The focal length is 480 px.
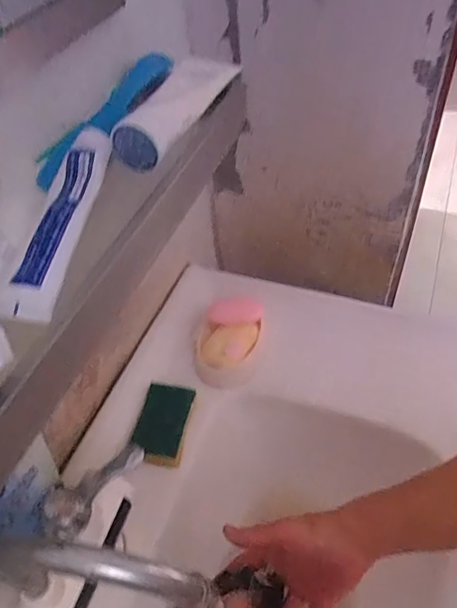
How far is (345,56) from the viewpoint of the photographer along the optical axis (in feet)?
1.682

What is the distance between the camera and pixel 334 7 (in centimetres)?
50.8

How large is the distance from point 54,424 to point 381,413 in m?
0.396

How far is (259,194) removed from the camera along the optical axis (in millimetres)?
710

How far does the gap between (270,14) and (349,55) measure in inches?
3.68

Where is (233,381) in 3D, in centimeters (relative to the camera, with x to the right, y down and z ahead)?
(0.6, 10.1, 61.9)

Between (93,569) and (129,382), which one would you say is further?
(129,382)

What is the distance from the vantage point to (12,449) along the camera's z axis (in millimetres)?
465

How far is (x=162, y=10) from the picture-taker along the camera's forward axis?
536 millimetres

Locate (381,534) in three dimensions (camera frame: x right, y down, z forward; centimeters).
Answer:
(13.6, 20.4, 42.4)

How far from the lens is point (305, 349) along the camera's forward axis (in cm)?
66.2

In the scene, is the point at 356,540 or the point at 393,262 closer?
the point at 356,540

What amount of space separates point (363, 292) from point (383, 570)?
16.15 inches

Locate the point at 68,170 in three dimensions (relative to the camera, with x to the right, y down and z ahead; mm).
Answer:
(-117, -98, 352)

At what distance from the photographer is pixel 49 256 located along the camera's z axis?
311 millimetres

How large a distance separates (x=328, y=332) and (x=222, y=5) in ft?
1.388

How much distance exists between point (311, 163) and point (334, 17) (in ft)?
0.556

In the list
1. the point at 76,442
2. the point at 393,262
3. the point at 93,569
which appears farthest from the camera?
the point at 393,262

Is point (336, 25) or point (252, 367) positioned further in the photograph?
point (252, 367)

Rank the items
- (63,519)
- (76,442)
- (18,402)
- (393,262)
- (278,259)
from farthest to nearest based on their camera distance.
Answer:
(278,259)
(393,262)
(76,442)
(18,402)
(63,519)

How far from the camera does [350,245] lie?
0.716 meters

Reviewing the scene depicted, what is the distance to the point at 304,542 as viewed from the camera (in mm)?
458

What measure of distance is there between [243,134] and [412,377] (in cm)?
39.7
